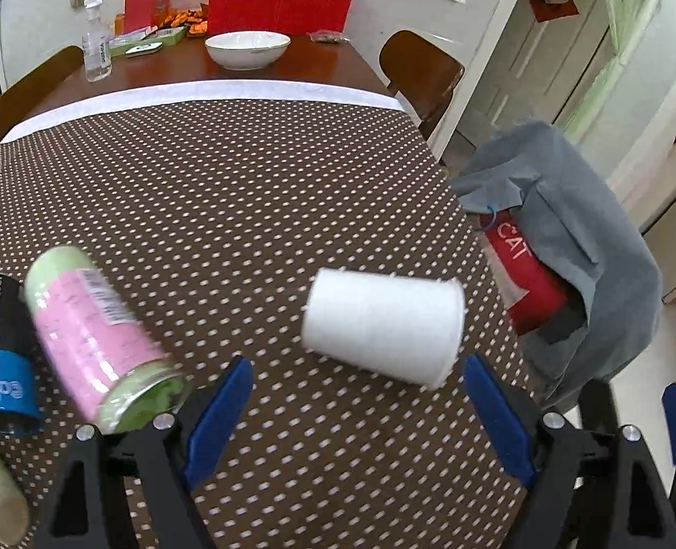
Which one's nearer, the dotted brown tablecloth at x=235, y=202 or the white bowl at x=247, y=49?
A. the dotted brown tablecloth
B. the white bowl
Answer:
A
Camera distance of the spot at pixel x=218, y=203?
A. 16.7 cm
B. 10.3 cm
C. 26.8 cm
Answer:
C
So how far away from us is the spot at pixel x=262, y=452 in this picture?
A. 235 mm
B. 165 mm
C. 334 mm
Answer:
B
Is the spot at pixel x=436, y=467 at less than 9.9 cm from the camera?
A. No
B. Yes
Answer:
A
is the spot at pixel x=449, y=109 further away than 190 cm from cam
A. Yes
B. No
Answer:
B
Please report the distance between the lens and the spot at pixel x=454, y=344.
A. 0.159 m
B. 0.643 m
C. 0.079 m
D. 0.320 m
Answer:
A
